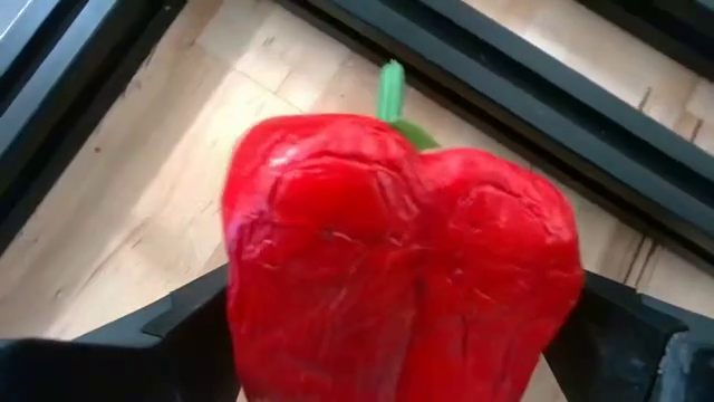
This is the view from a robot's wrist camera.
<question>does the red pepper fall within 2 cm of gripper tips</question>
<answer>no</answer>
